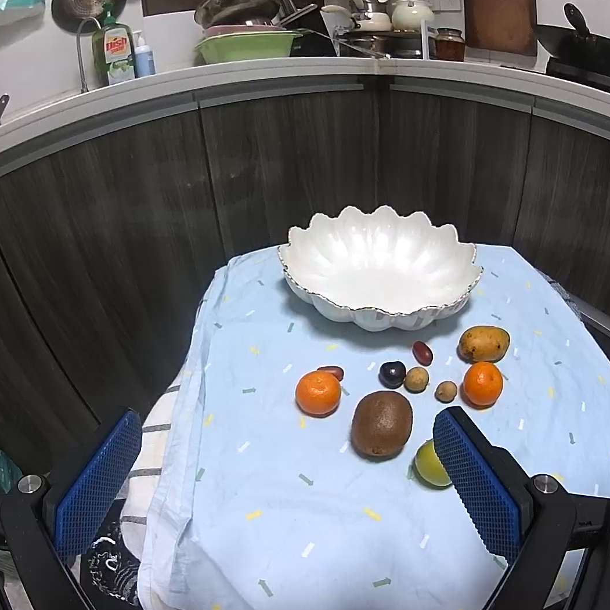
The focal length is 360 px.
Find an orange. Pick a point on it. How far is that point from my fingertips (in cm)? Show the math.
Where the fingertips would meet: pixel (286, 400), depth ~ 13.1 cm
Orange: pixel (318, 388), depth ~ 33.9 cm
Ahead = object depth - fingertip depth = 33.9 - 13.1 = 20.8 cm
Right of the fingertips ~ 3.1 cm
Down from the fingertips ~ 4.4 cm
Straight-line distance = sqrt(ahead**2 + right**2 + down**2) = sqrt(20.8**2 + 3.1**2 + 4.4**2) = 21.5 cm
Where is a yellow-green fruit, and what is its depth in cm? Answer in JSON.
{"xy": [428, 466], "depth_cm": 26.0}
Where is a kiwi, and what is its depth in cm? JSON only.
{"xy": [383, 419], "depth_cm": 28.7}
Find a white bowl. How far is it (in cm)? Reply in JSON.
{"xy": [379, 270], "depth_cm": 54.6}
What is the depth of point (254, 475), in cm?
29.8
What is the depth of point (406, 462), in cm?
29.4
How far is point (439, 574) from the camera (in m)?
0.202
